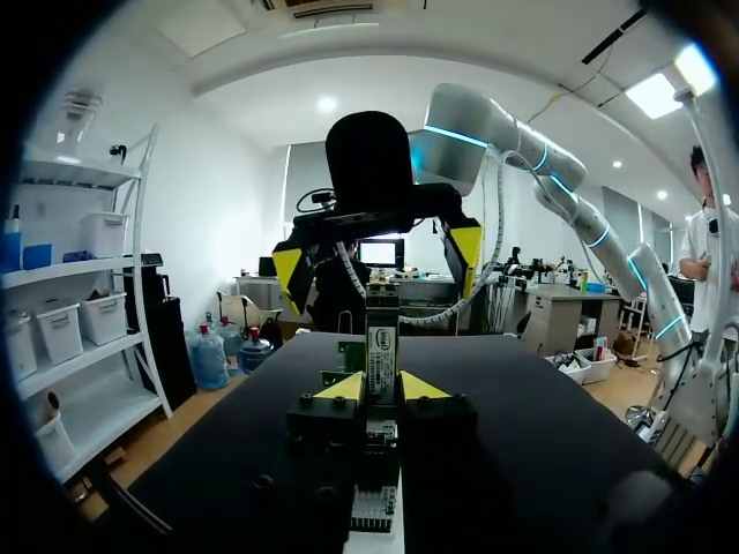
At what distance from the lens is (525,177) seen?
9.029ft

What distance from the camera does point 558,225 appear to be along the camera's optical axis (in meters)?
2.748

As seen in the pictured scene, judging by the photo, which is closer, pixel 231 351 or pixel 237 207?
pixel 231 351

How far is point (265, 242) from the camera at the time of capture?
3.132 metres

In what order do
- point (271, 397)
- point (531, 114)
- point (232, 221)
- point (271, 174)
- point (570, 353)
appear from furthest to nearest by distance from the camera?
point (271, 174) → point (232, 221) → point (531, 114) → point (570, 353) → point (271, 397)

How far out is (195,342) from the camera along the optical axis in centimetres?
134.9

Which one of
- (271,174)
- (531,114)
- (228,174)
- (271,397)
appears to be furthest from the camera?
(271,174)

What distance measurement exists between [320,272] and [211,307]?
1.303m

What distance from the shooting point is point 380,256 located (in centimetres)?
288.5

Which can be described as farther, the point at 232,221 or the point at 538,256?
the point at 538,256

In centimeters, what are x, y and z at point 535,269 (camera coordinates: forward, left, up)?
(189.7, -140.7, 11.6)

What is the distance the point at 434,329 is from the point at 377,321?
3090mm

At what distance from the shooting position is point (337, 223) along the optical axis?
0.195 metres

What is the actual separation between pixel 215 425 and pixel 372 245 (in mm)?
2716

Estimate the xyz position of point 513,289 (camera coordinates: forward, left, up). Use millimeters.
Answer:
(2197, -1335, -69)

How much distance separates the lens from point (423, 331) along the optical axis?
10.036ft

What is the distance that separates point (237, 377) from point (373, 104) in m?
2.874

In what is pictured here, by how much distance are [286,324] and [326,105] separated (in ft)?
9.293

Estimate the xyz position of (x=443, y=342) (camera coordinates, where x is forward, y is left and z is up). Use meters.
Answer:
(0.670, -0.182, -0.173)

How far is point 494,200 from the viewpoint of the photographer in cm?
292.3

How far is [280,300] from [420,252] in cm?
204.3

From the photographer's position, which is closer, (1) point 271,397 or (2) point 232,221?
(1) point 271,397

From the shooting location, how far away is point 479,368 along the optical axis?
494mm
